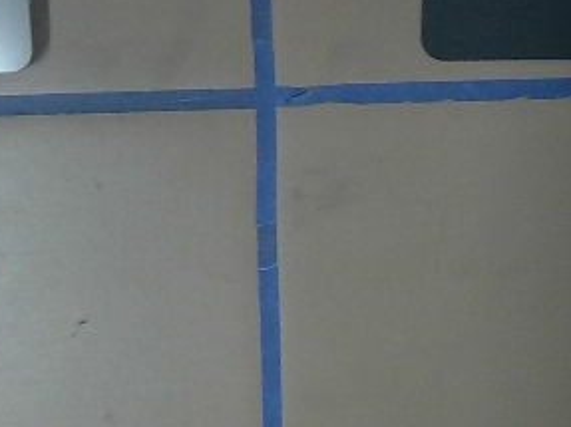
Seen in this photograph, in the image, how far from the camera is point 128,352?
1.536 feet

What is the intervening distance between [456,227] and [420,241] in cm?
1.9

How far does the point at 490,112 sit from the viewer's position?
1.448 feet

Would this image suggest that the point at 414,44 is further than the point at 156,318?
No

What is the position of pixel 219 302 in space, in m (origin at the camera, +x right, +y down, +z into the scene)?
(-0.033, 0.044, 0.463)

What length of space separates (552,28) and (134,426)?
285 mm

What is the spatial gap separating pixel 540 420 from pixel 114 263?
0.232 m

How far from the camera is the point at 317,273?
0.460 metres

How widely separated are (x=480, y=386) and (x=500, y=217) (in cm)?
8.9

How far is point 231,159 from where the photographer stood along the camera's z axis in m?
0.445

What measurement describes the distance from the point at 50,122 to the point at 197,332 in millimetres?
126

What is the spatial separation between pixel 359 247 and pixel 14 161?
0.171 m

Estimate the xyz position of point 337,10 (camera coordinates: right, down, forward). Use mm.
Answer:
(24, -95, 429)

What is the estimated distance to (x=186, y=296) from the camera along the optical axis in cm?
46.2

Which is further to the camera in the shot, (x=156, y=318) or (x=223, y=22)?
(x=156, y=318)

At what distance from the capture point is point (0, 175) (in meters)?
0.445

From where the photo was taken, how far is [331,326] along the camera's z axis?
467mm

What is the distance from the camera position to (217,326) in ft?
1.528

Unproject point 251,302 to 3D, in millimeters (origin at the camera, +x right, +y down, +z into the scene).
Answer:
(-17, 45, 463)

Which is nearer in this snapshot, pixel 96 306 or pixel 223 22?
pixel 223 22

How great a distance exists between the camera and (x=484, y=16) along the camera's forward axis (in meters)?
0.429
